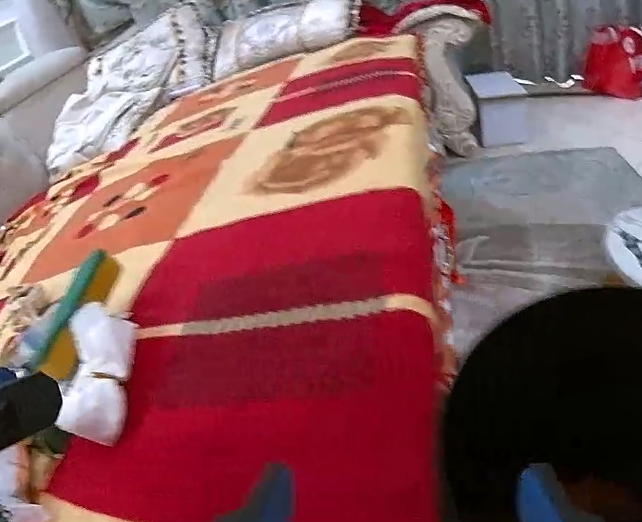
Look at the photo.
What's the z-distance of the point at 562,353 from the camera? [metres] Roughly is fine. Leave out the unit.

0.24

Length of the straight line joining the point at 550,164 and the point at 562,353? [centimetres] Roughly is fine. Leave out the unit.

120

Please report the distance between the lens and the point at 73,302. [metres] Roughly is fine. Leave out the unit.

0.28

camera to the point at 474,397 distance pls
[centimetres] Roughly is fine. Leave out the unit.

22

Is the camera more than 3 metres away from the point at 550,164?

Nope

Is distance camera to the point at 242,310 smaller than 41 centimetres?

Yep

